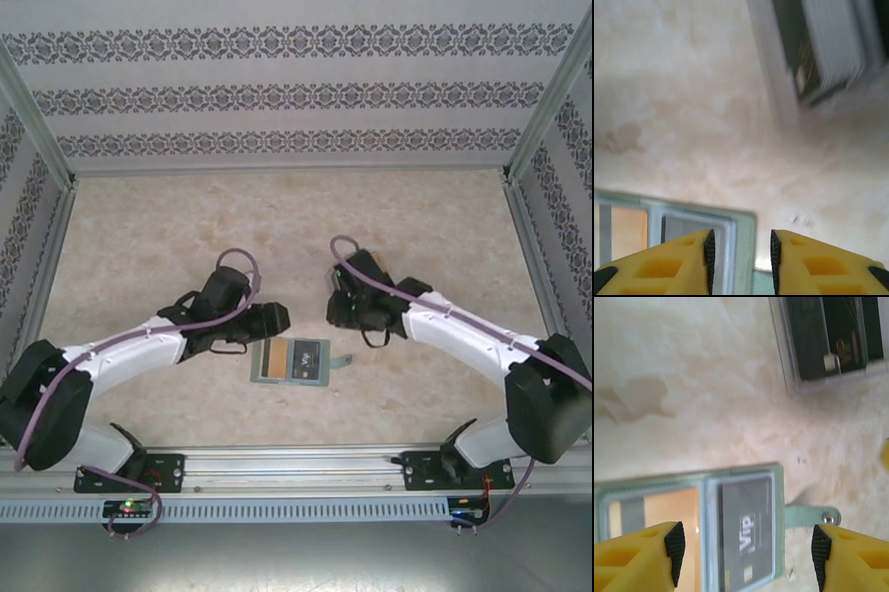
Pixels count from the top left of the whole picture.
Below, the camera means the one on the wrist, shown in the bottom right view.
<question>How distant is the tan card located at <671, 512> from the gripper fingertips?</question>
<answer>Roughly 7.5 centimetres.</answer>
